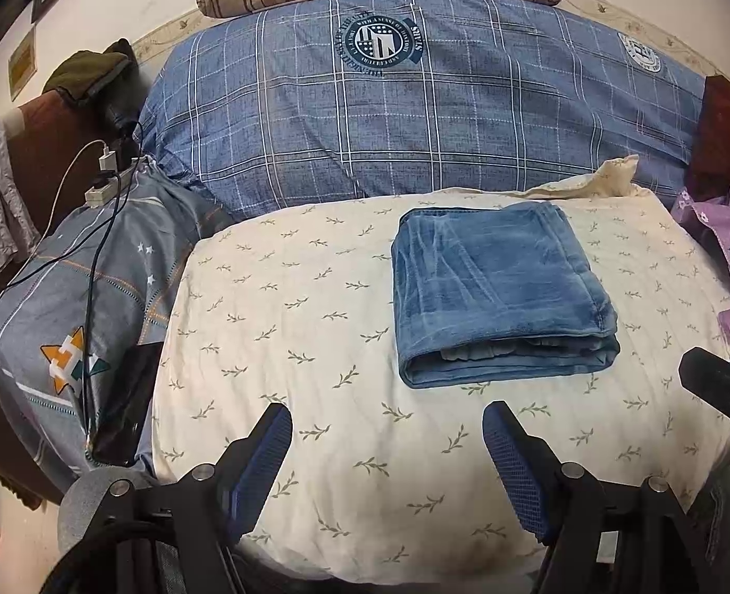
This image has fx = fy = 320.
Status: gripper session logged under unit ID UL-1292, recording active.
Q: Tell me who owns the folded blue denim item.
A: Can't tell from the photo
Q: Quick one: depth of the spot at (630,332)? Reply in plain English.
A: Somewhere near 0.289 metres.
Q: Depth reading at the spot at (558,333)? Reply in plain English.
A: Maybe 0.248 metres.
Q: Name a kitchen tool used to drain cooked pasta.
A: A colander
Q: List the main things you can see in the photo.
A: Folded denim, leaf-patterned cloth, plaid fabric, cables, gripper jaws
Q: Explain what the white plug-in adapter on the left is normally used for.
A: It is normally used to power or charge electronic devices.
Q: Between the cream quilt at (330,330) and the folded pants at (502,299), how far is it? Reply in plain English.
A: 0.192 metres or so.
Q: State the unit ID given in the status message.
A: UL-1292
Q: camera-to-cream quilt at (330,330) minus camera-to-folded pants at (502,299)? Reply in plain English.
A: The cream quilt at (330,330) is farther by 0.079 metres.
